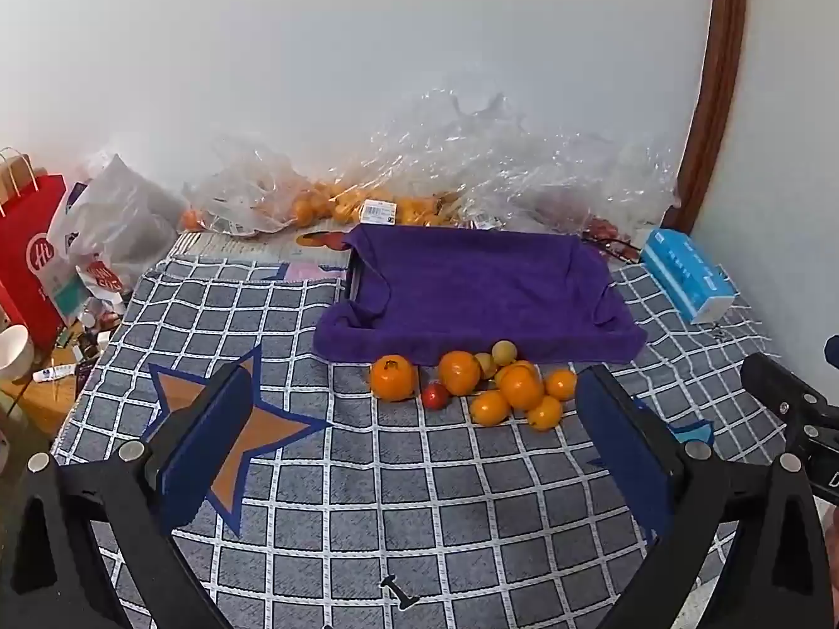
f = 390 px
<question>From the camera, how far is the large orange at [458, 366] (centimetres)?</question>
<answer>34.0 centimetres</answer>
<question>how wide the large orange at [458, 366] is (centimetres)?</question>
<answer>3.7 centimetres</answer>
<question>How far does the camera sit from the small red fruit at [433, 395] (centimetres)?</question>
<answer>33.0 centimetres</answer>
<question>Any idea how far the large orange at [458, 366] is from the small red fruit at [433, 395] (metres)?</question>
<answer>0.034 metres</answer>
